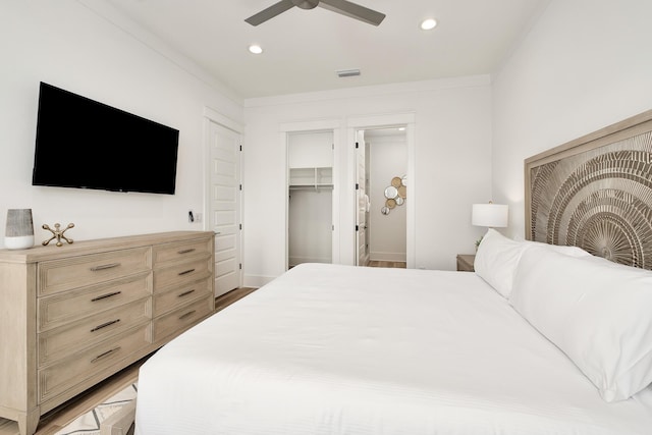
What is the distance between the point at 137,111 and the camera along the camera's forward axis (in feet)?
8.75

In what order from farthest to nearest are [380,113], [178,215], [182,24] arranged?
[380,113] > [178,215] > [182,24]

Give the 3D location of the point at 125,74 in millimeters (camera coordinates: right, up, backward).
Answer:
(-1748, 1245, -2553)

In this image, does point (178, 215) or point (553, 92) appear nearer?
point (553, 92)

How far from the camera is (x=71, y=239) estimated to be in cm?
200

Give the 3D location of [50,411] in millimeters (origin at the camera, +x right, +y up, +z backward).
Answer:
(-1624, -1141, -1723)

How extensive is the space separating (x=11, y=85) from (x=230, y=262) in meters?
2.82

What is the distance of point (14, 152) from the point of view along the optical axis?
183cm

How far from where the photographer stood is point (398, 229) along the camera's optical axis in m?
6.27

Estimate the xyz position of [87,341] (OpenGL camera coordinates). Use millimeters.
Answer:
(-1499, -780, -1834)

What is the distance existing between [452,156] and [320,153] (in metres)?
2.36

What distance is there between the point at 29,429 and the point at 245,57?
11.1 ft

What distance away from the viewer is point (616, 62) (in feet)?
4.89

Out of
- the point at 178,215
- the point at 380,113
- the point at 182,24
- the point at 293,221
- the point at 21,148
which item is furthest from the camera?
the point at 293,221

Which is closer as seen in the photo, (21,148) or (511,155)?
(21,148)

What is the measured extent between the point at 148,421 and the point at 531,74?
3.38 meters

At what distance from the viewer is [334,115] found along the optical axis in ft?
13.4

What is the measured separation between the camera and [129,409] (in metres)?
1.07

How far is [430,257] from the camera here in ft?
12.5

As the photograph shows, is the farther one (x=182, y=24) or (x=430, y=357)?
(x=182, y=24)

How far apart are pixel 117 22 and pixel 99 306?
2.30 meters

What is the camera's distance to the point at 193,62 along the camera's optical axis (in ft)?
10.9

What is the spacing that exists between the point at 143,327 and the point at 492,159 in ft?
13.2
